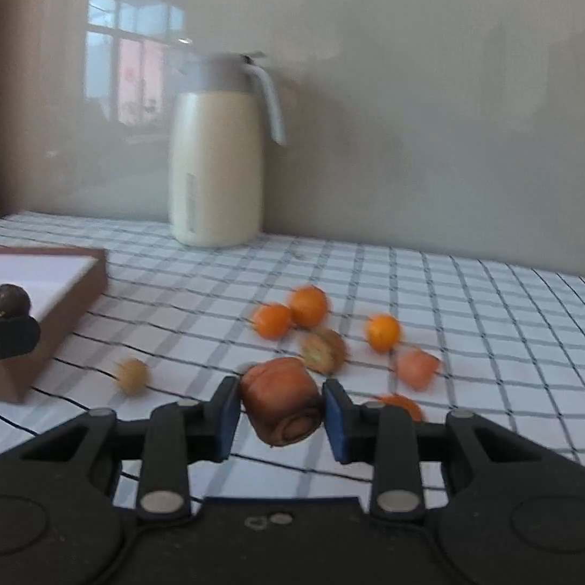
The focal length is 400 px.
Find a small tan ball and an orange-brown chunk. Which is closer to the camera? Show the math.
Small tan ball: at (132, 373), depth ≈ 26.8 cm
Orange-brown chunk: at (283, 400), depth ≈ 12.9 cm
Compare the depths: 12.9 < 26.8
Answer: orange-brown chunk
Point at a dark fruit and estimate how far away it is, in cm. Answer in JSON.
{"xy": [3, 301], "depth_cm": 16.9}
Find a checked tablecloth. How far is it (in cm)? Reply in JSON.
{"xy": [534, 335], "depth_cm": 36.9}
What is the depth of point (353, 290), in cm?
45.4
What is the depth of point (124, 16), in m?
0.56
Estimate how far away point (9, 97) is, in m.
0.67
